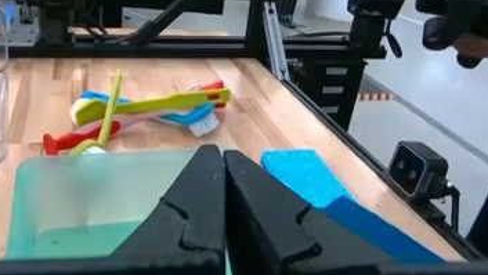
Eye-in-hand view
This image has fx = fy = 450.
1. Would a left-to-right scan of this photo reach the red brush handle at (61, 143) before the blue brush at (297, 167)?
yes
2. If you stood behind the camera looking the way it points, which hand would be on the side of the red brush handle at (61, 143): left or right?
left
